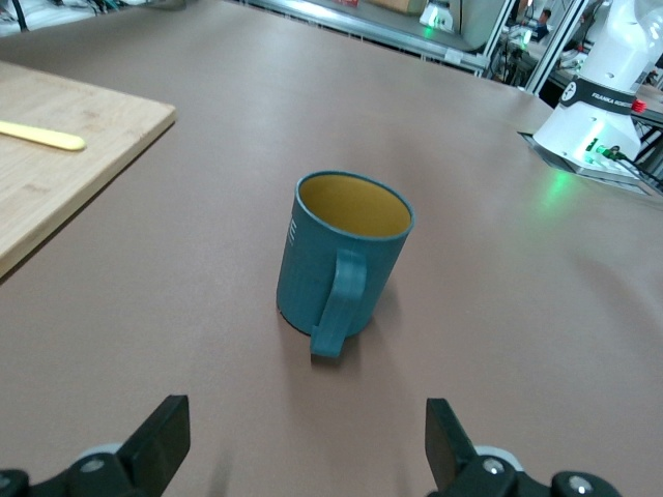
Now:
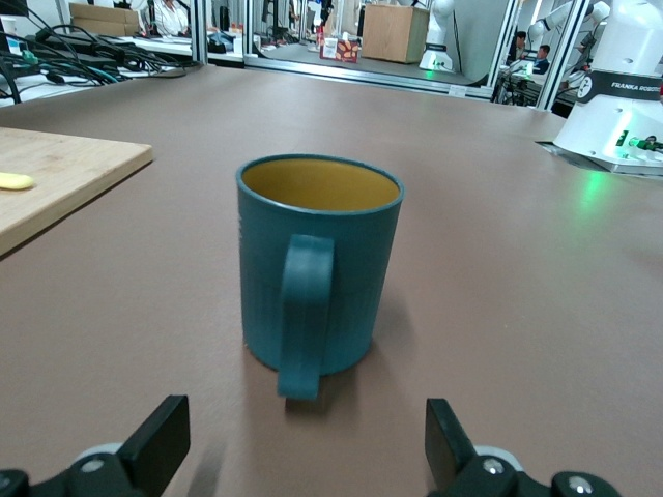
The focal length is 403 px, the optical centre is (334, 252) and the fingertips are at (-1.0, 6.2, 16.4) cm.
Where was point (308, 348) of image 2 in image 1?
[340, 324]
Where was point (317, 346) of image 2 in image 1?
[346, 323]
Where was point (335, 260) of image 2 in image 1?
[367, 272]
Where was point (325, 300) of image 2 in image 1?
[358, 299]
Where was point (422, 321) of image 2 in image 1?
[407, 302]
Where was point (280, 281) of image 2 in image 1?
[329, 282]
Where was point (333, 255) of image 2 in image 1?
[366, 268]
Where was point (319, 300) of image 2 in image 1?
[355, 299]
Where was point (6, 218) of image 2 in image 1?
[72, 182]
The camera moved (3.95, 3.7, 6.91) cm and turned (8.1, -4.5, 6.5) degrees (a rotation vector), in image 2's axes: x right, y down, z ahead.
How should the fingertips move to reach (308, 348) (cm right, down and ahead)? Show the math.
Match in image 1: (340, 324)
Lens distortion: small
With the camera's turn undone = (340, 324) rotated by (-8.1, 4.5, -6.5) degrees = (384, 382)
Parallax in x = 384 - 308 = 76 px
Pixels from centre = 384 - 334 = 50 px
Depth = (focal length * move right - pixels from centre * move ahead) / parallax = (403 * 3.95 - 50 * 6.91) / 76 = (1591.85 - 345.5) / 76 = 1246.35 / 76 = 16.4 cm
Right of the camera = (x - centre x) * depth / focal length = (308 - 334) * 16.4 / 403 = -1.1 cm
Down from the camera = (y - centre y) * depth / focal length = (348 - 252) * 16.4 / 403 = 3.9 cm
Offset = (right, down, depth) - fingertips = (-1.1, 3.9, 16.4) - (-1.0, 6.2, 16.4) = (-0.1, -2.3, 0.0) cm
Would closing now pinch that exact spot? no
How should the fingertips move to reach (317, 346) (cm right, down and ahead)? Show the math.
Match in image 1: (346, 323)
Lens distortion: small
With the camera's turn undone = (346, 323) rotated by (-8.1, 4.5, -6.5) degrees = (390, 380)
Parallax in x = 390 - 317 = 73 px
Pixels from centre = 390 - 334 = 56 px
Depth = (focal length * move right - pixels from centre * move ahead) / parallax = (403 * 3.95 - 56 * 6.91) / 73 = (1591.85 - 386.96) / 73 = 1204.89 / 73 = 16.5 cm
Right of the camera = (x - centre x) * depth / focal length = (317 - 334) * 16.5 / 403 = -0.7 cm
Down from the camera = (y - centre y) * depth / focal length = (346 - 252) * 16.5 / 403 = 3.8 cm
Offset = (right, down, depth) - fingertips = (-0.7, 3.8, 16.5) - (-1.0, 6.2, 16.4) = (0.3, -2.4, 0.1) cm
Would closing now pinch that exact spot? no
